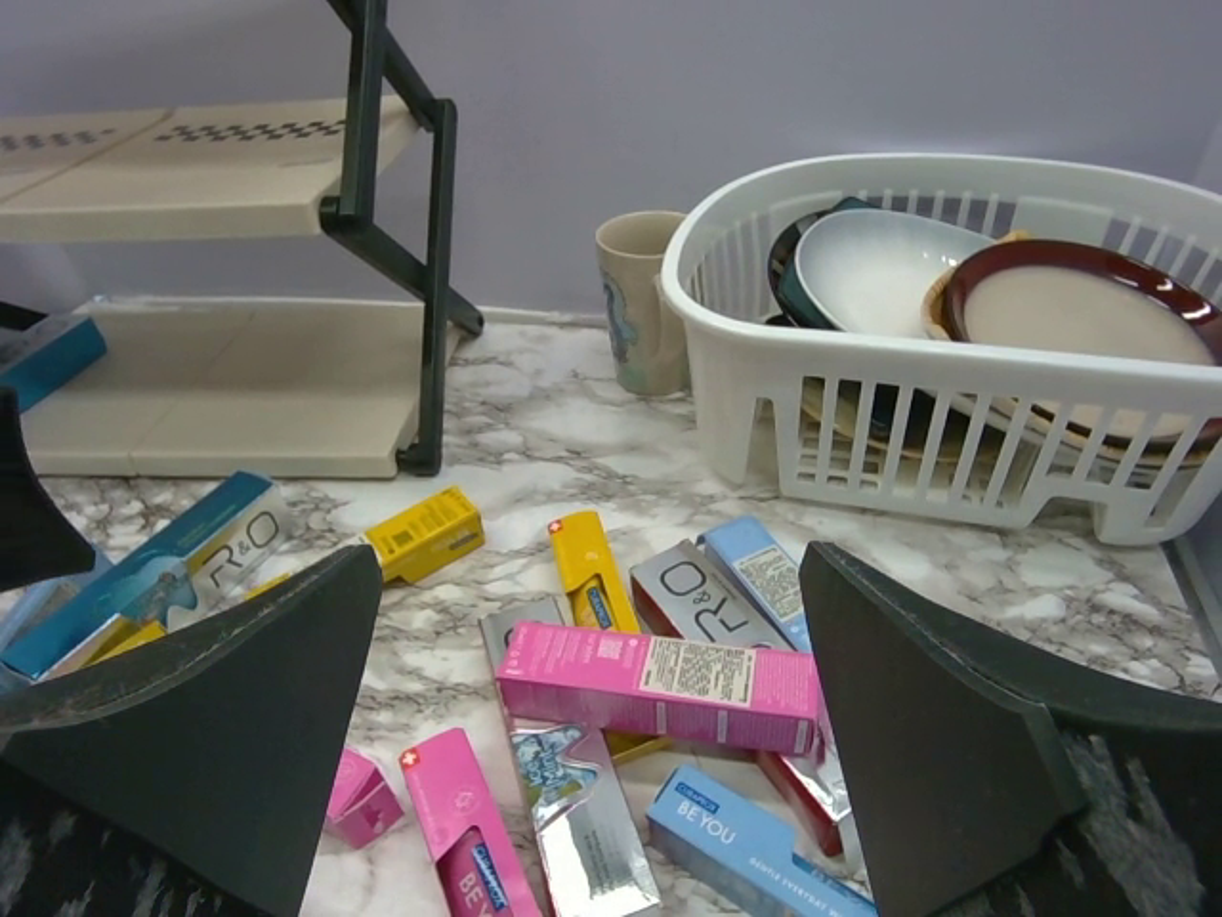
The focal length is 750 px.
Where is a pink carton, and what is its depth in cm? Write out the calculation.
Pixel: (625, 682)
Edge pixels: (653, 733), (665, 638)
Apparent span = sqrt((665 - 653)^2 + (733 - 638)^2) = 96 px
Physical span: about 4.7 cm
Distance from the camera = focal length * physical span / apparent span = 750 * 4.7 / 96 = 36.7 cm
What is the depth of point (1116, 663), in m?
0.442
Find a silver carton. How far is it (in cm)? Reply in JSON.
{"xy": [592, 851], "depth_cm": 34.4}
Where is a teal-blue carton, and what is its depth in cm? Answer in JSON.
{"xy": [711, 831], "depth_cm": 34.8}
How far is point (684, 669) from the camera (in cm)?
37.4
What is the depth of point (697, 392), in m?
0.554
